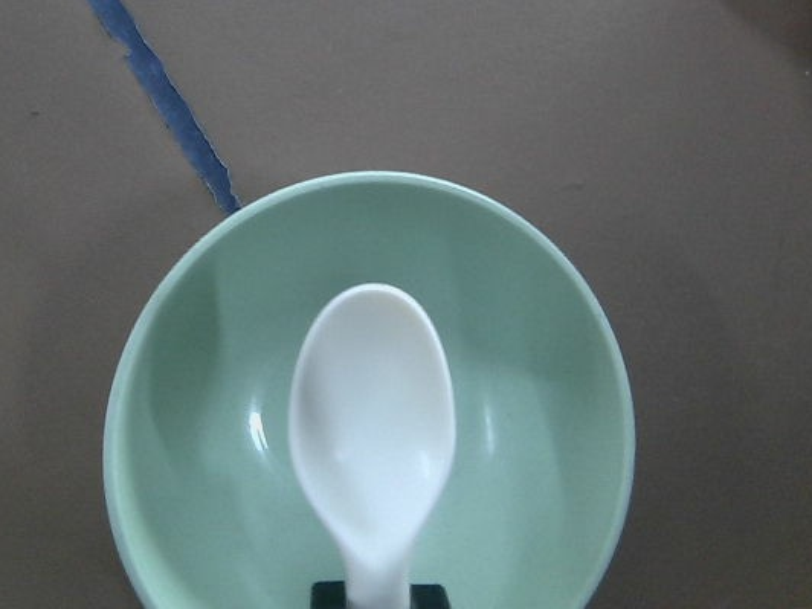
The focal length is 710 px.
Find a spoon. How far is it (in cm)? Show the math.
Location: (371, 409)
Opposite edges: (290, 446), (454, 446)
Span in the image = 454 - 290 = 164 px
Physical span: about 3.5 cm
Distance = focal length * physical span / span in the image = 710 * 3.5 / 164 = 15.2 cm
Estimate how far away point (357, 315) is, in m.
0.156
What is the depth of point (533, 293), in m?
0.209
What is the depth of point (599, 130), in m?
0.257
